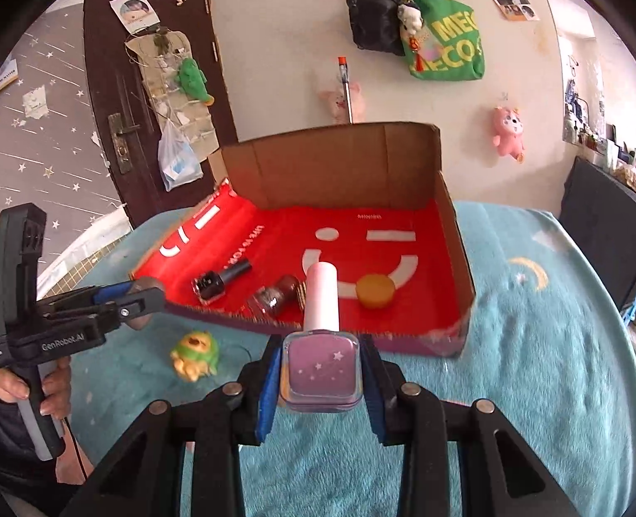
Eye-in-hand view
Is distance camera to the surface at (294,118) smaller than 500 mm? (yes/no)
no
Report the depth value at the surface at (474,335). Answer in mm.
The camera is separated from the surface at (474,335) by 186 mm.
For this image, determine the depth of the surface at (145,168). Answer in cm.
The distance between the lens and the surface at (145,168) is 83.9 cm.
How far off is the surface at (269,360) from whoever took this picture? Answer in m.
The camera is separated from the surface at (269,360) by 0.094 m.
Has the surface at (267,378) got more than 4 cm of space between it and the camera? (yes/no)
yes
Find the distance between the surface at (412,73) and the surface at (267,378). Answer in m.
Going straight from the surface at (412,73) to the surface at (267,378) covers 1.104 m.
